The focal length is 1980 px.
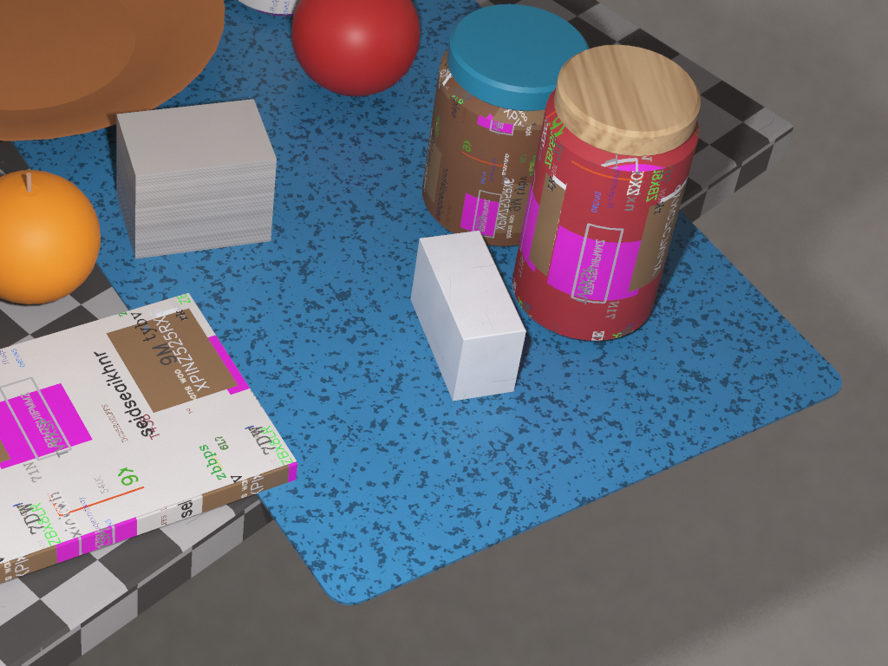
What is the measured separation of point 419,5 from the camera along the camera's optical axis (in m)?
1.189

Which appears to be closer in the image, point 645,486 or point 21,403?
point 21,403

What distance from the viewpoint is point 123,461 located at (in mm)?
901

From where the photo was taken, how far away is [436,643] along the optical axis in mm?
1809

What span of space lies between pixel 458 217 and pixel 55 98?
0.236 m

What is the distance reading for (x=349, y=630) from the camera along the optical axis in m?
1.808

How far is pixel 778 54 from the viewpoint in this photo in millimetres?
2501

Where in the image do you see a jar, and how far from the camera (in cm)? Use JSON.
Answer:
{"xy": [492, 117], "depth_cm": 98.2}

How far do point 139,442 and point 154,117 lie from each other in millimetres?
185

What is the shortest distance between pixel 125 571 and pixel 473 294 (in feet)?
0.704

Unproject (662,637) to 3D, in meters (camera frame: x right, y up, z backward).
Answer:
(0.203, -0.284, -1.843)

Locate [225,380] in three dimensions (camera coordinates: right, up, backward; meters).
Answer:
(-0.104, -0.023, -0.943)

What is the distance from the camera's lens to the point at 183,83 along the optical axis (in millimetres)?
1074

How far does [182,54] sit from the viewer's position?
1.104 m

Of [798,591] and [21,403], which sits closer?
[21,403]

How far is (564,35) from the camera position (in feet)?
3.296

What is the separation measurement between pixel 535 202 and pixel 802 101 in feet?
5.055

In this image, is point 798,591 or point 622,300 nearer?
point 622,300
